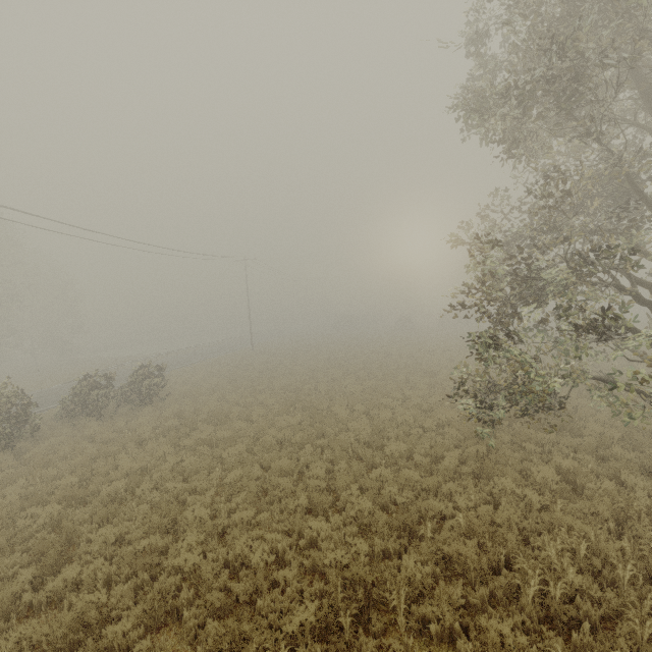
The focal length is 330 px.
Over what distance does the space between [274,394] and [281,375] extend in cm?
608

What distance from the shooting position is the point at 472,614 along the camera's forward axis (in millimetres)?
5664

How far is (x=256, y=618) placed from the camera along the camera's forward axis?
5582 millimetres

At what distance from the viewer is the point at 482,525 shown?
24.5 feet

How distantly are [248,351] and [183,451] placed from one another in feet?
99.7

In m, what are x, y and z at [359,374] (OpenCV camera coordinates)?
(2.41, 3.52, 23.70)

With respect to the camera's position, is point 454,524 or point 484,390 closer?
point 454,524

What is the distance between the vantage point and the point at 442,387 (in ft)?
61.1

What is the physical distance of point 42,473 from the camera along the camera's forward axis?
38.1 feet

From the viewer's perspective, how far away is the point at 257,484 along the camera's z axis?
9984 mm

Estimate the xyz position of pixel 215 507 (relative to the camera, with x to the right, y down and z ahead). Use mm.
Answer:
(-3022, 4972, 8914)

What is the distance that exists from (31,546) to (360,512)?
8.20 m

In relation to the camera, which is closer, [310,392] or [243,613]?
[243,613]

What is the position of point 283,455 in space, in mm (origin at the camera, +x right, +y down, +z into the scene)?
(-1509, 4635, 11633)

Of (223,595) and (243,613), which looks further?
(223,595)

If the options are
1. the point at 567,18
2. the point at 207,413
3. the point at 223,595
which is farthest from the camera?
the point at 207,413

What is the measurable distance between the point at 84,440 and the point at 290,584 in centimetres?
1389

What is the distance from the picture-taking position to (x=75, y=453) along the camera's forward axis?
43.6ft

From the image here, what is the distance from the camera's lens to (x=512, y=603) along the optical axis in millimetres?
5715

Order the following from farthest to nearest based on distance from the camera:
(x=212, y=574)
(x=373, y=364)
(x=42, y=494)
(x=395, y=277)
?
(x=395, y=277)
(x=373, y=364)
(x=42, y=494)
(x=212, y=574)

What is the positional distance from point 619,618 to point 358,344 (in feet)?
108
